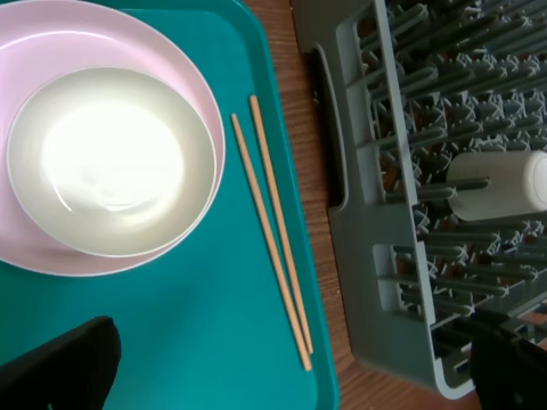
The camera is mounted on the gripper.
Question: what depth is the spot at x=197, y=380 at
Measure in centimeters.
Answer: 29.7 centimeters, roughly.

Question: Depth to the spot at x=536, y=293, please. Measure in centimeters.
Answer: Somewhere near 42.1 centimeters.

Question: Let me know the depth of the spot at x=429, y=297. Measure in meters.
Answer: Maybe 0.278 meters.

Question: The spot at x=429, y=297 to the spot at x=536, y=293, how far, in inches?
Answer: About 9.6 inches, straight-line.

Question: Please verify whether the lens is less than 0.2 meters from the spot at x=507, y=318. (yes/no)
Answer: No.

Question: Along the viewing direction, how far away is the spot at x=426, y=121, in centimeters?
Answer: I'd estimate 39.6 centimeters.

